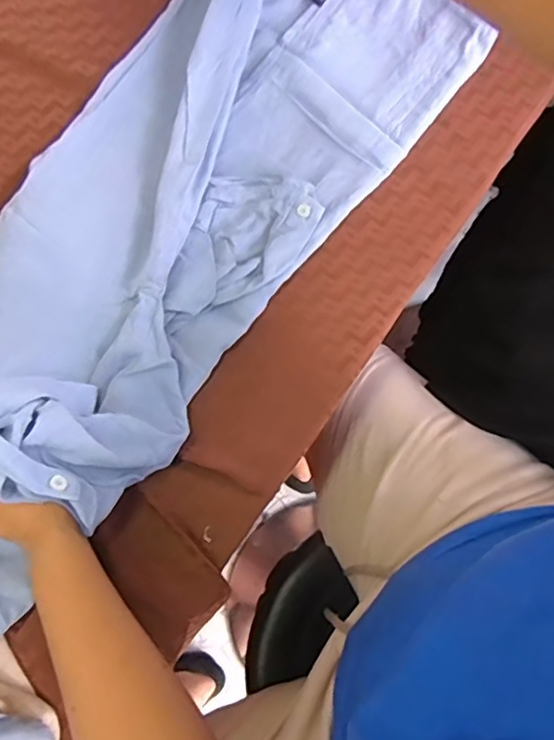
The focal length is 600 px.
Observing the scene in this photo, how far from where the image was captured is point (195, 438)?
0.45 metres

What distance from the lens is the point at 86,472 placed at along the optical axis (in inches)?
15.43

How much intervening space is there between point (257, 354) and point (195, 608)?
0.664 ft

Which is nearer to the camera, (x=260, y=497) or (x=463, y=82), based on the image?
(x=260, y=497)

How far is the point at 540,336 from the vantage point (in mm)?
521

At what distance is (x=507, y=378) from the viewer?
1.756 feet

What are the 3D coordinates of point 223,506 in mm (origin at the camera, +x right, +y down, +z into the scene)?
(-41, 104, 442)

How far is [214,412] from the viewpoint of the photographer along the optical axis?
0.47 metres

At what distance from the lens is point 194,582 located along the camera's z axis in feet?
1.40

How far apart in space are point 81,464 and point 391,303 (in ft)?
0.90

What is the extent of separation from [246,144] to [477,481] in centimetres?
35.0

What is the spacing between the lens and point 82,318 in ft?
1.48

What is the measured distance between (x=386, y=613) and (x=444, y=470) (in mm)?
142

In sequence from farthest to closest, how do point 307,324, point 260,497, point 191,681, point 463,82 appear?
point 191,681 → point 463,82 → point 307,324 → point 260,497

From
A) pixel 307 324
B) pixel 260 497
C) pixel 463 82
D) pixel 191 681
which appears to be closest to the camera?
pixel 260 497

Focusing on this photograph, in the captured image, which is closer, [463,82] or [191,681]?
[463,82]

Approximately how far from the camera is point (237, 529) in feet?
1.45

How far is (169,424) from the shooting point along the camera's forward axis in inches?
17.40

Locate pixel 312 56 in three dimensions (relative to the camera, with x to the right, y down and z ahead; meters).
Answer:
(0.029, -0.266, 0.543)

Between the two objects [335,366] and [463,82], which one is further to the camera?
[463,82]

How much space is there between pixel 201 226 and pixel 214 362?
0.359 ft

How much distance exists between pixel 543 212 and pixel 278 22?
11.56 inches

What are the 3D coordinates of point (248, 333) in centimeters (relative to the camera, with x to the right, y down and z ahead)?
(-2.4, -2.7, 48.6)
